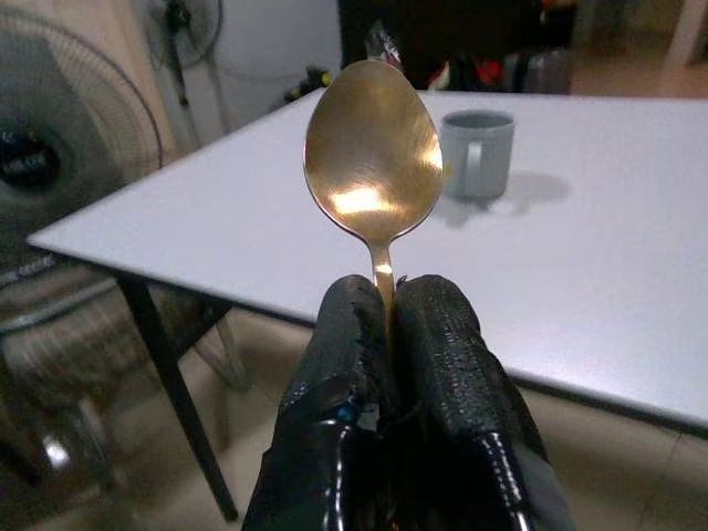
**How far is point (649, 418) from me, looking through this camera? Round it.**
10 inches.

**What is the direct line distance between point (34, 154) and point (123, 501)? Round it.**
26 inches.

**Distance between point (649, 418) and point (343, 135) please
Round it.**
9 inches.

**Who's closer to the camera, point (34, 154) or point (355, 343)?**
Point (355, 343).

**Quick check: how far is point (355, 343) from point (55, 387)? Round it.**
35 inches.

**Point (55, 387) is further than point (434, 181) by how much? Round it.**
25 inches.

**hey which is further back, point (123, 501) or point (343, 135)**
Point (123, 501).

